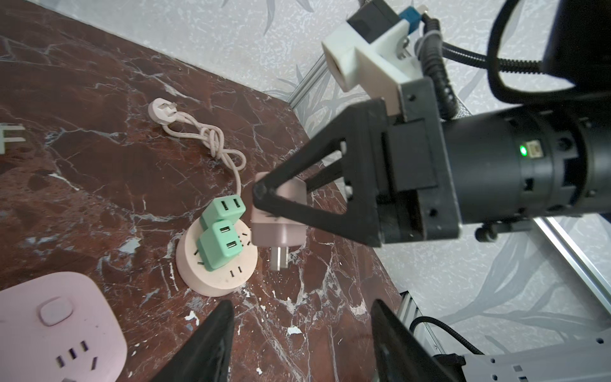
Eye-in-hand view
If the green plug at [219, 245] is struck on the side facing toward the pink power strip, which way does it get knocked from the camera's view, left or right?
right
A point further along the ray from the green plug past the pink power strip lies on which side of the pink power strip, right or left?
left
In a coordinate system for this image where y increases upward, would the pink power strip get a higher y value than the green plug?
no
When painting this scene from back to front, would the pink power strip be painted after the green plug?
yes
